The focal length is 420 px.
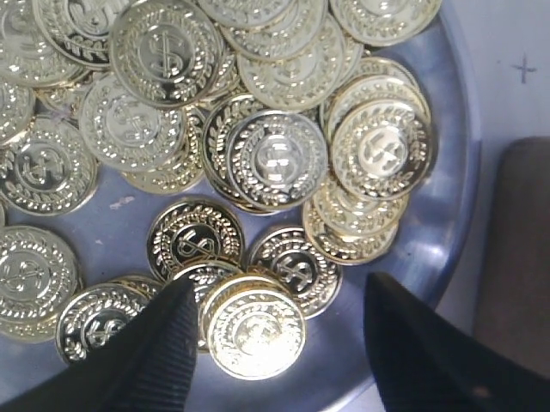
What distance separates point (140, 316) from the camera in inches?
3.71

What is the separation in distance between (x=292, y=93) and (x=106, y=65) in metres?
0.058

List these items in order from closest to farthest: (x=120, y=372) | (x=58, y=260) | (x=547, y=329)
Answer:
1. (x=120, y=372)
2. (x=547, y=329)
3. (x=58, y=260)

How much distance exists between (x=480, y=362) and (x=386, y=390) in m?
0.036

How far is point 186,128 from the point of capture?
0.461 ft

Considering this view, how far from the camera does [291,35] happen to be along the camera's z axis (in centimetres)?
12.8

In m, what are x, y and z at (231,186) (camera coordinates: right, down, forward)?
(-0.014, -0.001, 0.141)

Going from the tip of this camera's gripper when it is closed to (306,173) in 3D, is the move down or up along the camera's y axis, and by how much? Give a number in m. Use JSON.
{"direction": "up", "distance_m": 0.039}

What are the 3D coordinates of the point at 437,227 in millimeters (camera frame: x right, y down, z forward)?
(55, 13, 142)

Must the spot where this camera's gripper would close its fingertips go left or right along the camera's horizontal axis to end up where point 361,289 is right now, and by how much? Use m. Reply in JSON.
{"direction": "right", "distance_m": 0.029}

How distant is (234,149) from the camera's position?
0.452 ft

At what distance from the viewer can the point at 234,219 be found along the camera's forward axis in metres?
0.146

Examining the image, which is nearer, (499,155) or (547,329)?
(547,329)

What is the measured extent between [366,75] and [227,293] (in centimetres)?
8.5

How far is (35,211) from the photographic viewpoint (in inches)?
5.56

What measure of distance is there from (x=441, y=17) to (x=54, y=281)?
5.88 inches

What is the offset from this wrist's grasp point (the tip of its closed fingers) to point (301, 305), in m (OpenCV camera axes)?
(0.008, 0.007, 0.030)

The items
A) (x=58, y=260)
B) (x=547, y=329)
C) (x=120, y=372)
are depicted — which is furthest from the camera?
(x=58, y=260)

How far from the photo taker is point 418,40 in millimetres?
132

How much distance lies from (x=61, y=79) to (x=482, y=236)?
150mm

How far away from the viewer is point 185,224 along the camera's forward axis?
0.145 meters

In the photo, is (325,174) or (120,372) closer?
(120,372)

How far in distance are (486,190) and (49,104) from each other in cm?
14.9

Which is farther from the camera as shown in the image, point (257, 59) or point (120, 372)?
point (257, 59)

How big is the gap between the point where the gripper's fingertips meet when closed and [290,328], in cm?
3.1

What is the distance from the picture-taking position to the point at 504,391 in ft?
0.208

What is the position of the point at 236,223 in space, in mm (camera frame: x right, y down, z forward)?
(-13, 12, 147)
